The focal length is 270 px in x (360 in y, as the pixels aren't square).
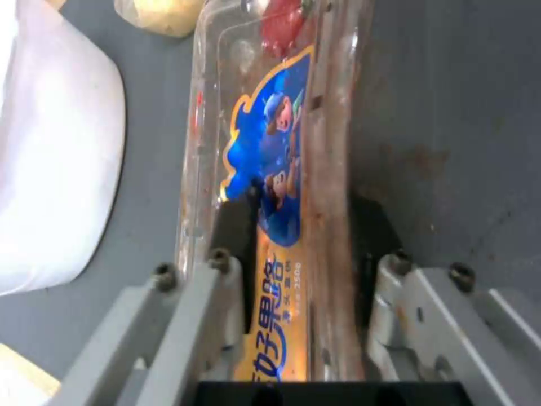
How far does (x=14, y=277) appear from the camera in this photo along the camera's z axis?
19.7cm

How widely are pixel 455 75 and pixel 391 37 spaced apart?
1.17 inches

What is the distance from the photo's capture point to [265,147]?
124 millimetres

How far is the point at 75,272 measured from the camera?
23.0 cm

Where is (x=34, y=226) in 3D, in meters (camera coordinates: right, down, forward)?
(-0.161, 0.012, 0.184)

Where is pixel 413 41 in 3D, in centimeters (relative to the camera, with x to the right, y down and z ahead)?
(6.1, -5.2, 11.5)

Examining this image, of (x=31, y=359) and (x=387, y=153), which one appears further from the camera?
(x=31, y=359)

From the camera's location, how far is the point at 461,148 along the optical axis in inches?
3.98

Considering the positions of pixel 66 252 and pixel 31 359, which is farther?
pixel 31 359

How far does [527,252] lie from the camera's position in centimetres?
8.8

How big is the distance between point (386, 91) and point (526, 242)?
6.5cm

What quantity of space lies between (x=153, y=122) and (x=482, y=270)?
0.694ft

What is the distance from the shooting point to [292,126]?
0.404 ft

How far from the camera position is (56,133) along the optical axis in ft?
0.60

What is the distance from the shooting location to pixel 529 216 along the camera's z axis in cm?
8.8

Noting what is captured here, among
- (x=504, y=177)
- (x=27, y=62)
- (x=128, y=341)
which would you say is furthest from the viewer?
(x=27, y=62)

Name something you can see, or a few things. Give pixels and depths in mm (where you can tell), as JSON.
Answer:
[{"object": "grey mat", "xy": [451, 113], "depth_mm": 104}, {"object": "clear tray", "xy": [270, 169]}]
